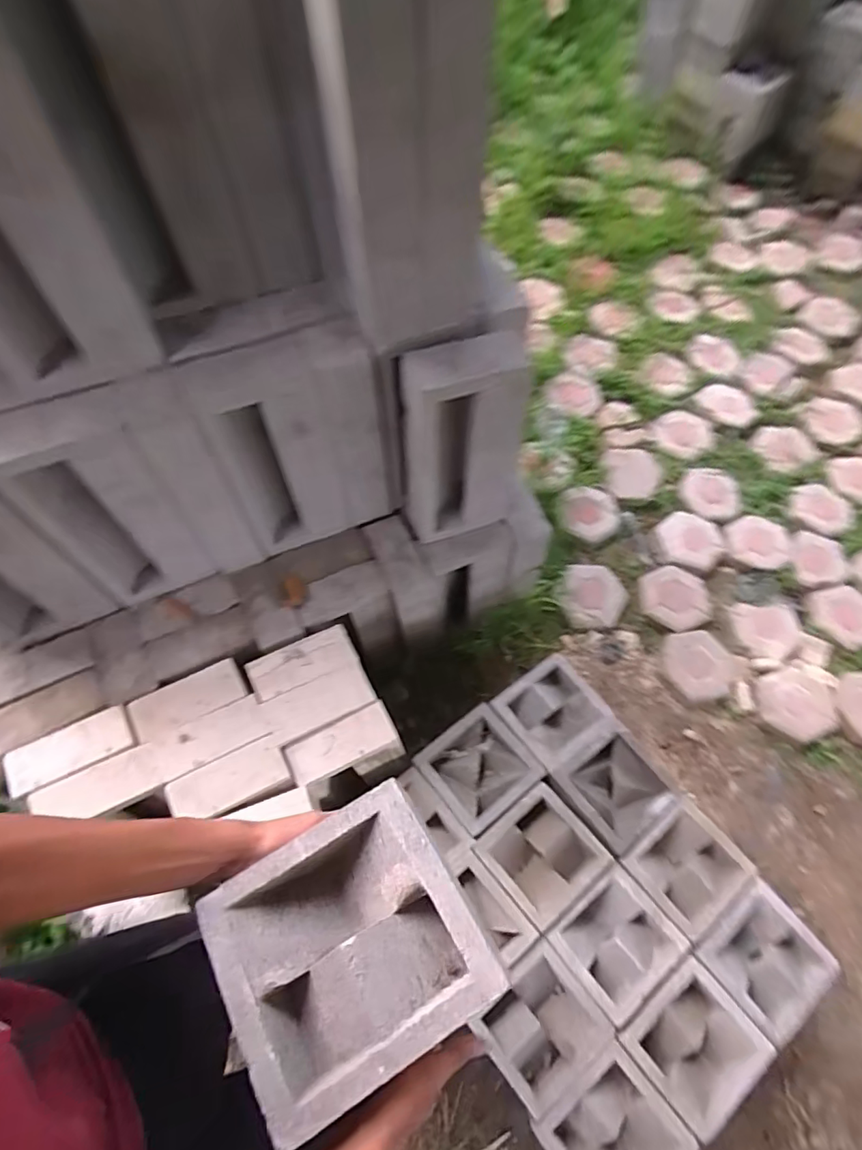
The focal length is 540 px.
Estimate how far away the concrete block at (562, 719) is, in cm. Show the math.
Opposite edges: (528, 672), (595, 747)
Actual size ≈ 22.2 cm
Size in the image = √((595 − 528)² + (747 − 672)²) = 101 px
Distance from the camera = focal length × actual size ÷ size in the image = 540 × 22.2 ÷ 101 = 118.7 cm
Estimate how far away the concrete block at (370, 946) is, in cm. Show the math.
Opposite edges: (230, 1039), (462, 889)
Actual size ≈ 23.9 cm
Size in the image = √((462 − 230)² + (1039 − 889)²) = 276 px
Distance from the camera = focal length × actual size ÷ size in the image = 540 × 23.9 ÷ 276 = 46.8 cm
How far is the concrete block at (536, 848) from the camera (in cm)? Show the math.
Opposite edges: (504, 814), (578, 898)
Actual size ≈ 22.5 cm
Size in the image = √((578 − 504)² + (898 − 814)²) = 112 px
Distance from the camera = focal length × actual size ÷ size in the image = 540 × 22.5 ÷ 112 = 108.5 cm
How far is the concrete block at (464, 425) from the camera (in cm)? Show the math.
Opposite edges: (465, 338), (473, 530)
Actual size ≈ 37.0 cm
Size in the image = √((473 − 465)² + (530 − 338)²) = 192 px
Distance from the camera = focal length × actual size ÷ size in the image = 540 × 37.0 ÷ 192 = 104.1 cm
